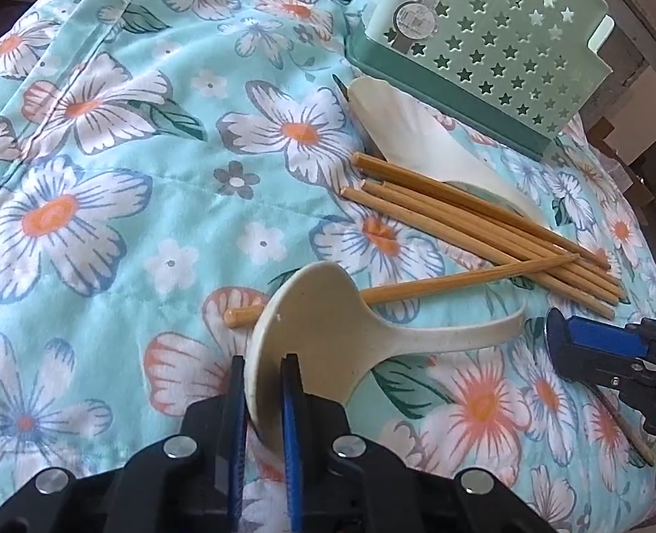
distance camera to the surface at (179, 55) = 176 millimetres
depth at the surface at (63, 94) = 145 millimetres
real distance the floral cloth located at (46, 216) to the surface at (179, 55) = 110 millimetres
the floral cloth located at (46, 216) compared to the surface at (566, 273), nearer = the floral cloth located at (46, 216)
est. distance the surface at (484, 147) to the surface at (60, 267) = 261 millimetres
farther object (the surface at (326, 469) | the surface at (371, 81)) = the surface at (371, 81)
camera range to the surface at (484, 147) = 265 millimetres
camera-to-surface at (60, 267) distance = 109 millimetres
